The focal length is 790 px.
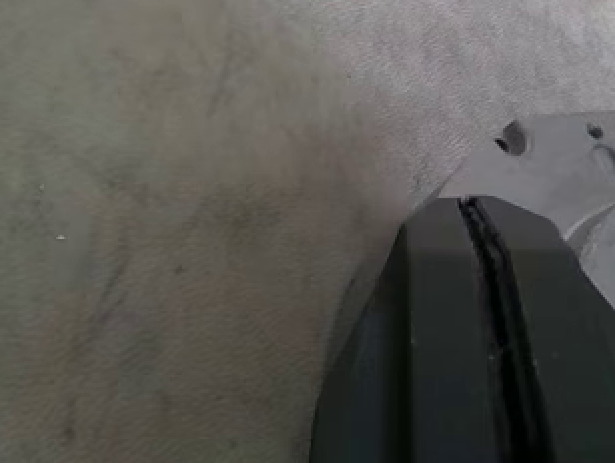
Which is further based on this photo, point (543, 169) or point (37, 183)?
point (543, 169)

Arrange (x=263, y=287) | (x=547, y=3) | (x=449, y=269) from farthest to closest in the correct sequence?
(x=547, y=3) > (x=263, y=287) > (x=449, y=269)

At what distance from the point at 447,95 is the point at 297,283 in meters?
0.049

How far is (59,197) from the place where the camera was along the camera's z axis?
8.4 centimetres

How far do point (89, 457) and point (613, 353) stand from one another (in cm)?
5.0

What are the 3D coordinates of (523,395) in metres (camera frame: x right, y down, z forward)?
(0.017, 0.013, 0.063)

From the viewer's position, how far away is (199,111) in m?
0.098

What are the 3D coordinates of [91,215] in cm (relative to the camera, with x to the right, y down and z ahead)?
(-2.3, -0.2, 8.6)

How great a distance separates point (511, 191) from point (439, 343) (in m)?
0.054

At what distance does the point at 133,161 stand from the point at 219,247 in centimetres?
1.4

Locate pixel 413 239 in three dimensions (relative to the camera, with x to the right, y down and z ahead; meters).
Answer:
(0.011, 0.001, 0.081)

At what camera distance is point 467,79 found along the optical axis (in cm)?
13.5

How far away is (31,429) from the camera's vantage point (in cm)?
7.7

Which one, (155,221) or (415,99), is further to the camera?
(415,99)

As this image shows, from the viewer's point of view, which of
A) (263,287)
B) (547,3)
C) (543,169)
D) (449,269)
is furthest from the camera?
(547,3)

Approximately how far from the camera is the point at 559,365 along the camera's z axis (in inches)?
2.51

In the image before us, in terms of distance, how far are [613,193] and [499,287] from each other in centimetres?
5.8

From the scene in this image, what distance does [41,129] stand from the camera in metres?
0.085

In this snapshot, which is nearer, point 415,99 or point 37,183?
point 37,183

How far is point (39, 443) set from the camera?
0.252 feet

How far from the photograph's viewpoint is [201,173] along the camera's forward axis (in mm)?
96

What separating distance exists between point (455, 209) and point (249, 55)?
3.7 centimetres

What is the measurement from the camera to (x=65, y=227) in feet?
0.275
